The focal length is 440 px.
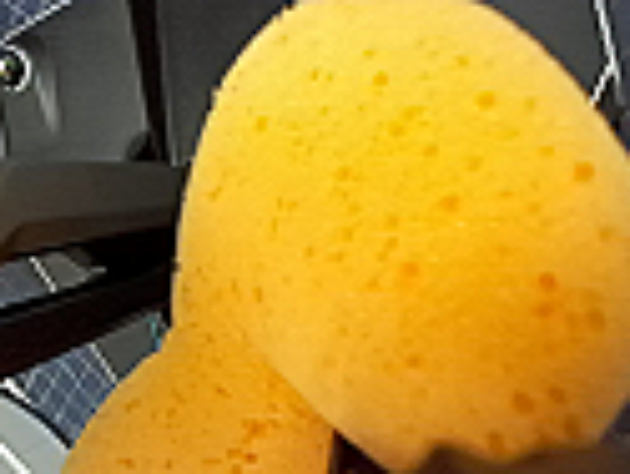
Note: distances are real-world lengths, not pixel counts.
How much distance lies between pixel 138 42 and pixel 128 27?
0.019 meters

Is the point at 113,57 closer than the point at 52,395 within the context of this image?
Yes

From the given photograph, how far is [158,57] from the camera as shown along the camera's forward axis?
1.642ft

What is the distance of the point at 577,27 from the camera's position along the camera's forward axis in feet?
1.137

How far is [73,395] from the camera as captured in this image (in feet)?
3.135

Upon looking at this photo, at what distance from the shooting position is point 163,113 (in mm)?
494

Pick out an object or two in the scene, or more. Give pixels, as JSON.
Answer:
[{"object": "sponge", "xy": [425, 239]}]

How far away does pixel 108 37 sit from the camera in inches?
19.26

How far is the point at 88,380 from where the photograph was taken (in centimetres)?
94.3

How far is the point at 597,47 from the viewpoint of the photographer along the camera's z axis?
1.129 feet

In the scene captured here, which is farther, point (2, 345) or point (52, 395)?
point (52, 395)

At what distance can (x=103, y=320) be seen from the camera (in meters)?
0.186

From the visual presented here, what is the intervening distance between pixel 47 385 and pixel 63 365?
6.6 cm

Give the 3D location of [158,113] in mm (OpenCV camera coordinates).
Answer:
(-174, -138, 488)

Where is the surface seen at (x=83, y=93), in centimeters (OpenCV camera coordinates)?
(-26.9, -16.7, 50.4)

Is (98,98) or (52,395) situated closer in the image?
(98,98)

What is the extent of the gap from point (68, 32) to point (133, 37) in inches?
3.75

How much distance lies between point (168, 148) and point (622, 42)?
0.584 m
